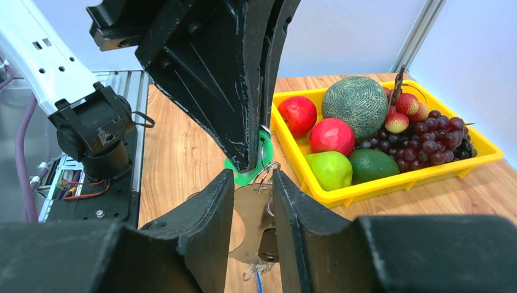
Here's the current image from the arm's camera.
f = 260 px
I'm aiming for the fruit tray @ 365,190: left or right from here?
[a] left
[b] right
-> [b]
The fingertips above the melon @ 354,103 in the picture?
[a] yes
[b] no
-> [b]
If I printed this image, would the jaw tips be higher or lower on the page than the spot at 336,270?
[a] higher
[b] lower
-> [a]
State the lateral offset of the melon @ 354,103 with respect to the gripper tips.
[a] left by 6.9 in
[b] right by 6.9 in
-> [b]
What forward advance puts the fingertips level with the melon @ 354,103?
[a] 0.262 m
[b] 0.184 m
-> [a]
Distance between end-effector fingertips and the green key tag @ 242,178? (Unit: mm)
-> 9 mm
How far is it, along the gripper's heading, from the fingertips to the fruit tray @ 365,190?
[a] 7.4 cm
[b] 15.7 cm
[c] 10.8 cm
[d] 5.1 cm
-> [c]
